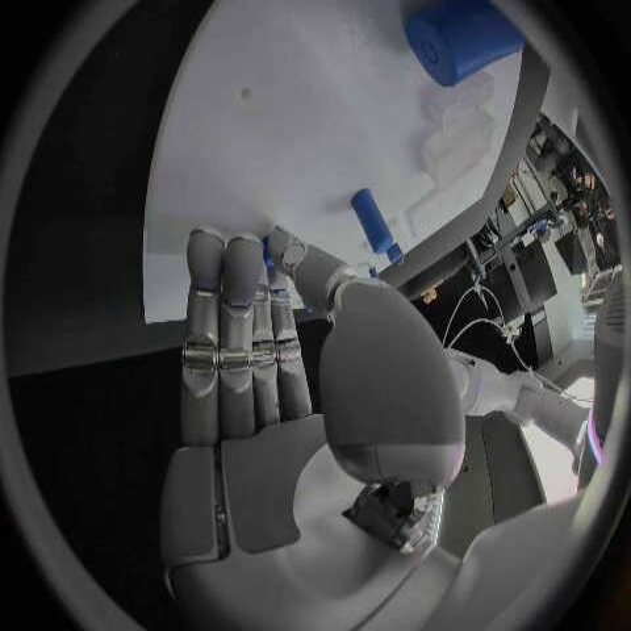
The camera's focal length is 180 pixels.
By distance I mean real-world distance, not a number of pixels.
the spot at pixel (418, 208) → the spot at pixel (372, 259) length	4 inches
viewer distance to the spot at pixel (330, 238)	7 inches
camera-to-spot at pixel (418, 208) distance	7 inches
the spot at pixel (249, 225) depth estimate	4 inches
the spot at pixel (166, 283) observed depth	4 inches
estimated 3D distance, the spot at pixel (441, 167) to the spot at pixel (330, 238)	5 inches
